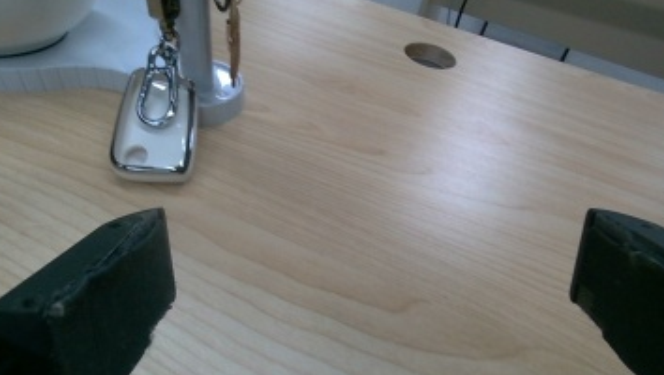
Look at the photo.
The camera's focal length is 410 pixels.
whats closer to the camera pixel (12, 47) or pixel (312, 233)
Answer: pixel (312, 233)
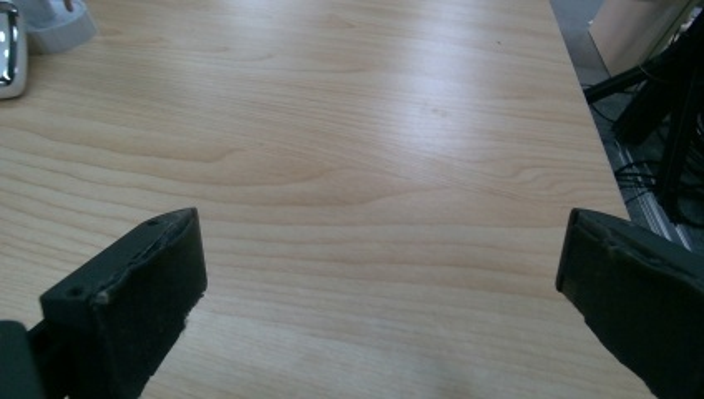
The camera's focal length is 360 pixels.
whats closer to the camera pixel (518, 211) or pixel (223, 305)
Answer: pixel (223, 305)
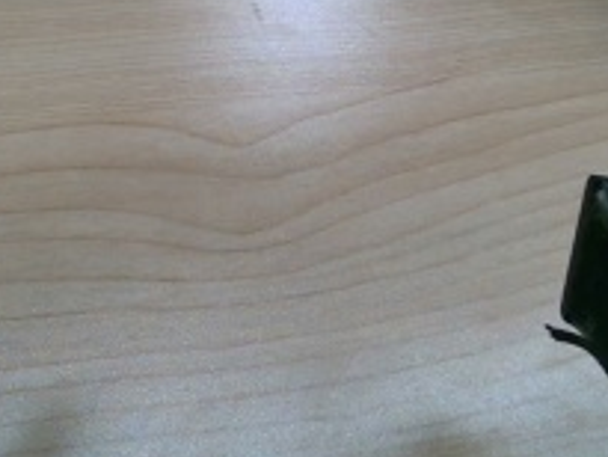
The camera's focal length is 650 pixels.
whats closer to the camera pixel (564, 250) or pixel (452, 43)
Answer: pixel (564, 250)
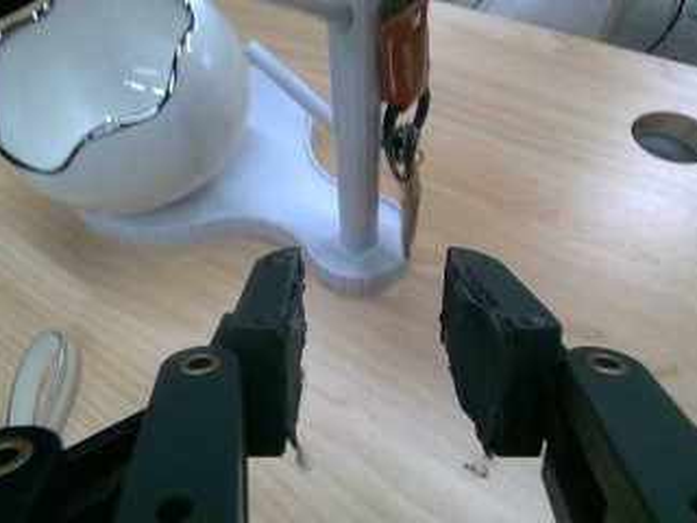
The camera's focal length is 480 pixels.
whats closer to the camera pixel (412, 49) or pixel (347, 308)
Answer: pixel (412, 49)
